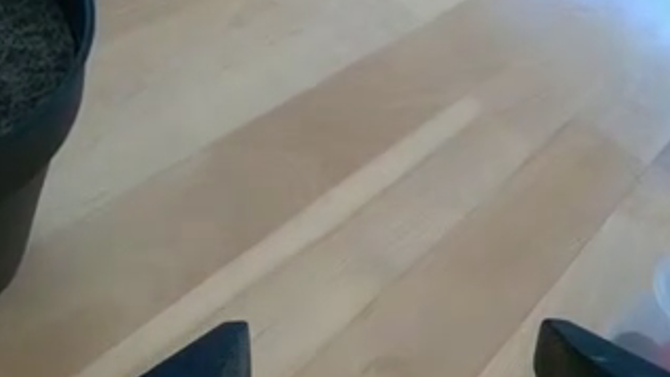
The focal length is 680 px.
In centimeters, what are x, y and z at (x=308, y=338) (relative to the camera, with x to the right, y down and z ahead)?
(-1.0, 5.6, 25.0)

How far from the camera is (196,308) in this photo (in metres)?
0.244

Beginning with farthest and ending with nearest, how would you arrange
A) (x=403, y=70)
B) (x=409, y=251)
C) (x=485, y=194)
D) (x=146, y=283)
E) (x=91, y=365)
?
(x=403, y=70) → (x=485, y=194) → (x=409, y=251) → (x=146, y=283) → (x=91, y=365)

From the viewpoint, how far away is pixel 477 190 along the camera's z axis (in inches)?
12.87

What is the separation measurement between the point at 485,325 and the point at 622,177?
0.143 meters

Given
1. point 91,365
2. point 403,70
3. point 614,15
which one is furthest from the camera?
point 614,15

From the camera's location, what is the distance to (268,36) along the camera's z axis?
34.8cm

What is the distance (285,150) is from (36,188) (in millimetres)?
130

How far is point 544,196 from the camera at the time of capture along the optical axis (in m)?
0.340

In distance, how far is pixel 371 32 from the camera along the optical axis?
377 mm

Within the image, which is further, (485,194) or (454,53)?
(454,53)

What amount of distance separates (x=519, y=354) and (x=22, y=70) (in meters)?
0.209

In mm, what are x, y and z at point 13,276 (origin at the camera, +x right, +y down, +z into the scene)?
(-110, 30, 228)

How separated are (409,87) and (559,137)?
0.087m

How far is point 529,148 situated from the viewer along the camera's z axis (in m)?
0.360

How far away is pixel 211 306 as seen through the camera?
246 millimetres

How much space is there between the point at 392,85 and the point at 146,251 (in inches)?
6.40

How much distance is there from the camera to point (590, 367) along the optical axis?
85mm

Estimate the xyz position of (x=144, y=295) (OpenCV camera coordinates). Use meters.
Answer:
(-0.068, 0.039, 0.240)

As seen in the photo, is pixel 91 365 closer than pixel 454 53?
Yes

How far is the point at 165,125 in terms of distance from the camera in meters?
0.292

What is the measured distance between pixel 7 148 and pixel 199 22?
20.4 cm

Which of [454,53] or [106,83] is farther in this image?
[454,53]
